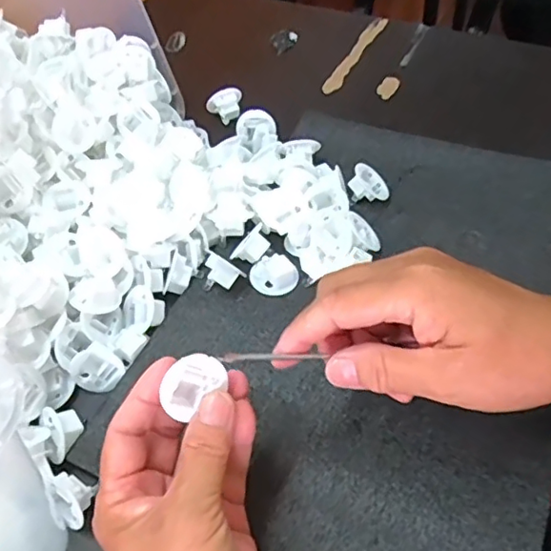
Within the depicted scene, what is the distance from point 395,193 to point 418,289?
0.700ft

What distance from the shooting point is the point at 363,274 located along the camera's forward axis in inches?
10.97

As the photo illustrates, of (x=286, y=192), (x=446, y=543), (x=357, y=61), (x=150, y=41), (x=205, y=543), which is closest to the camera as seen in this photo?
(x=205, y=543)

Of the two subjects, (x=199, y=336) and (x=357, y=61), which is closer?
(x=199, y=336)

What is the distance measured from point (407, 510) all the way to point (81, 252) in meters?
0.260

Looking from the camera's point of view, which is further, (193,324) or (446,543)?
(193,324)

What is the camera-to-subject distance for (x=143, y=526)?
252 millimetres

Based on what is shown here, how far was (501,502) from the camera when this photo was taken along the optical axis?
29.9 centimetres

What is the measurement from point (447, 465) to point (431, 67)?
0.390 metres

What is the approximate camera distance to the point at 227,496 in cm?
29.1

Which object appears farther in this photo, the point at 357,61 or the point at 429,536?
the point at 357,61

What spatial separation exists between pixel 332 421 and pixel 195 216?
17.2 centimetres

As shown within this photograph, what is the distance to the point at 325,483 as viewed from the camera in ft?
1.036

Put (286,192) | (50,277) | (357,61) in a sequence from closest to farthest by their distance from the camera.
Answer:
(50,277)
(286,192)
(357,61)

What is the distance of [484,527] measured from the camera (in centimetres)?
29.2

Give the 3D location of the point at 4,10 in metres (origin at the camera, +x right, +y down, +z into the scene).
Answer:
(-0.228, -0.222, 0.491)

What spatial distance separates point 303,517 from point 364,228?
19.8 cm

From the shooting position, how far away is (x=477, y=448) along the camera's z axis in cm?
31.8

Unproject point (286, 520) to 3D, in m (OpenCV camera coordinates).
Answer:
(0.006, 0.128, 0.306)

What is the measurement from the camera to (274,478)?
0.321 metres

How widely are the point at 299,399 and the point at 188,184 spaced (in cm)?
17.6

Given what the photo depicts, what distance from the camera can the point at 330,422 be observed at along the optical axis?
338mm

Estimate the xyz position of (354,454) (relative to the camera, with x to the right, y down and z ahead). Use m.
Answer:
(0.044, 0.099, 0.325)
